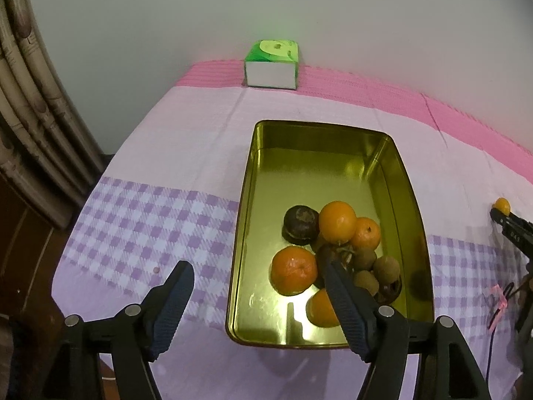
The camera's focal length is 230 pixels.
**I'd like to know which is nearer the camera: the gold metal tray or the orange seen at 293,273.
1) the gold metal tray 2) the orange**
2

**Before I do anything, I need to know how wide the orange seen at 293,273 is.
1) 0.020 metres 2) 0.039 metres**
2

